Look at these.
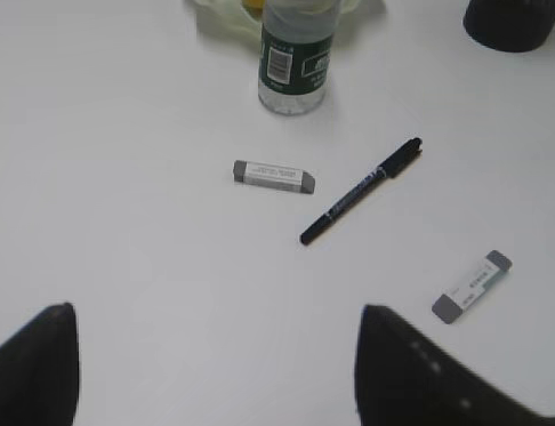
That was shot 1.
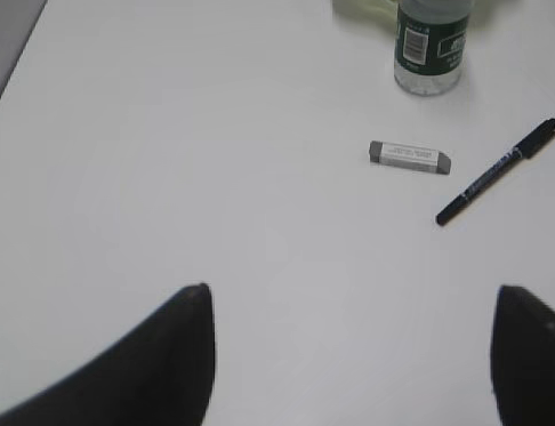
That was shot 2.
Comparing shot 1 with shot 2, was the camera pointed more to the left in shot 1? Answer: No.
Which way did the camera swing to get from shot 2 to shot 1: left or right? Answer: Right.
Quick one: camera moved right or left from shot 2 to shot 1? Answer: Right.
